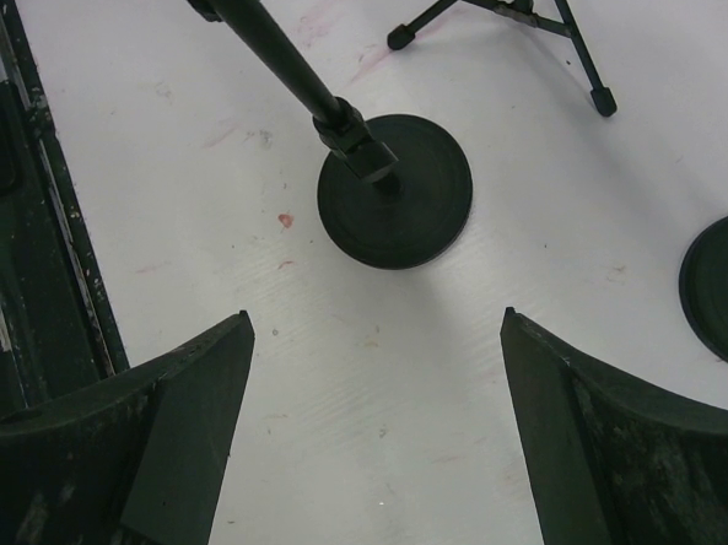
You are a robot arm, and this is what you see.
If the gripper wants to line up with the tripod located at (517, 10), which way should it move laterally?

right

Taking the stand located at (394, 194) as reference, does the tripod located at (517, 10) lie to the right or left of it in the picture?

right

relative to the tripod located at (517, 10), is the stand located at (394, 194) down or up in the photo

down

